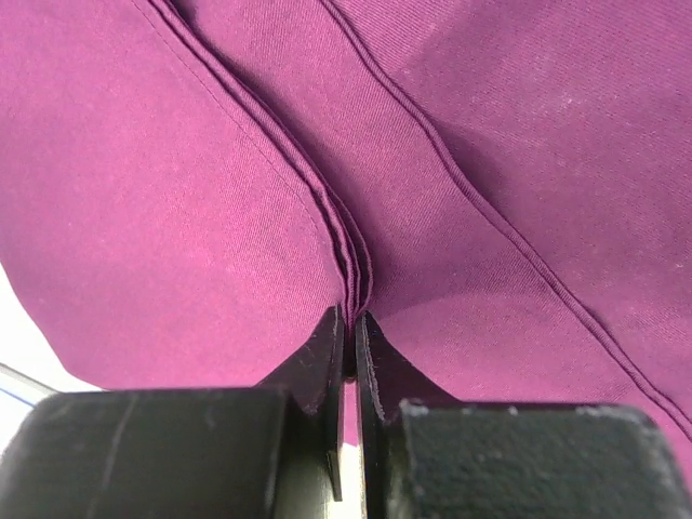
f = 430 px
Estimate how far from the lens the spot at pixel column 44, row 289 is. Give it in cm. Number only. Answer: 23.3
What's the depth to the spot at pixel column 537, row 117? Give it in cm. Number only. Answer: 11.9
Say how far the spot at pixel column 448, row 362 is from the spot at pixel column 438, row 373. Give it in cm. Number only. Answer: 0.7
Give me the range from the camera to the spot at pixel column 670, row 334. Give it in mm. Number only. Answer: 143
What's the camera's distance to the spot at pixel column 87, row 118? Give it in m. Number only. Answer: 0.163
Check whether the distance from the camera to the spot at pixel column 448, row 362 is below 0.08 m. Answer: nope
